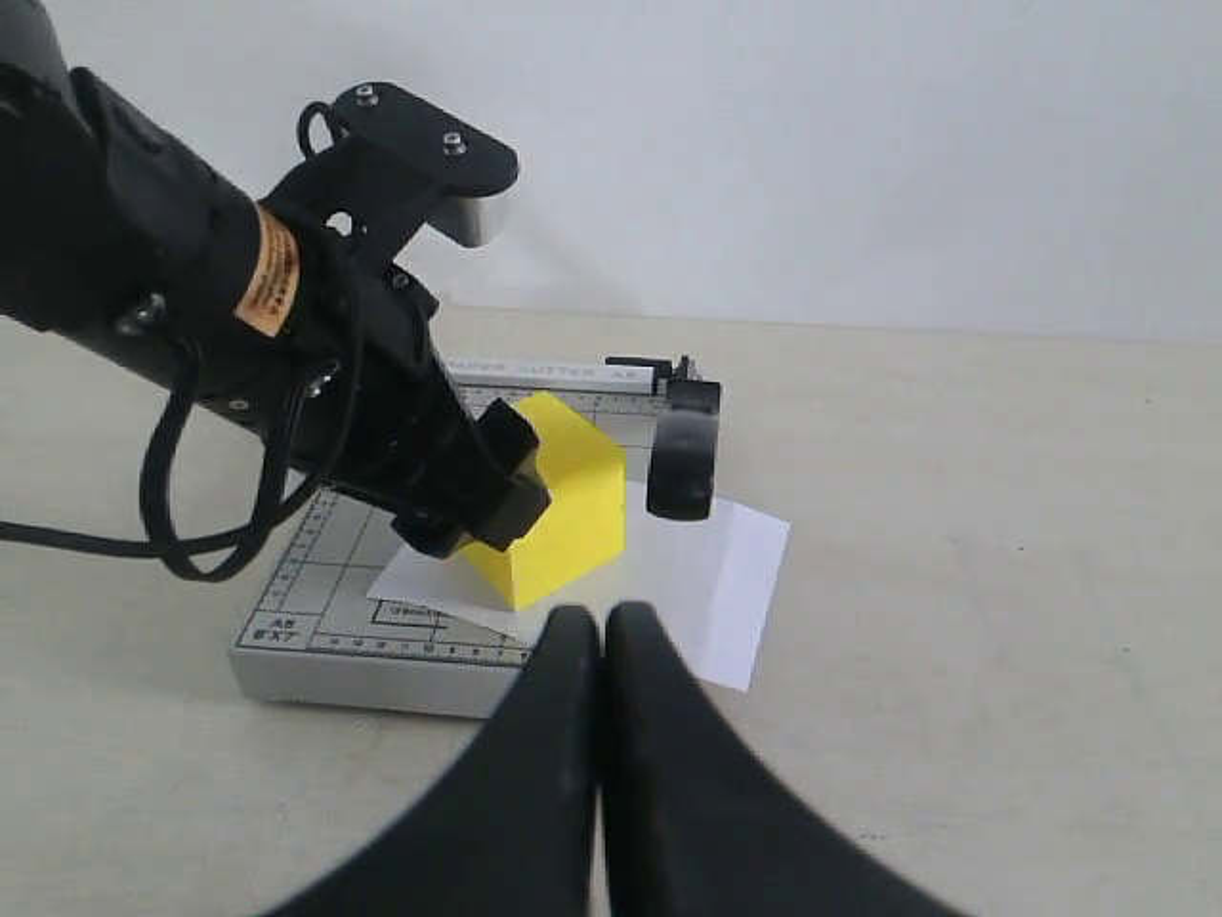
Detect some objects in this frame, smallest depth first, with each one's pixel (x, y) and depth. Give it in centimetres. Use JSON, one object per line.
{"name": "gray paper cutter", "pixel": [314, 635], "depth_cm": 40.7}
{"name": "white paper sheet", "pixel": [711, 583], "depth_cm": 43.3}

